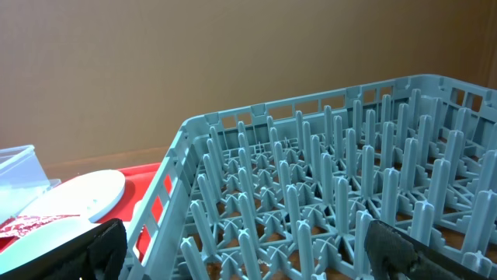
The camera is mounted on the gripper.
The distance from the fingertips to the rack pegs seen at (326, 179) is 248 millimetres.
